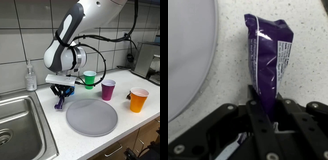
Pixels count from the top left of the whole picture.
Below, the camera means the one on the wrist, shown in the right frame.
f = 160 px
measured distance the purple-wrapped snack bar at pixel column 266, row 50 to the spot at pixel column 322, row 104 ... 58 mm
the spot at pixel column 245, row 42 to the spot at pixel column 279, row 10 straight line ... 48 mm
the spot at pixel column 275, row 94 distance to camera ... 137 mm
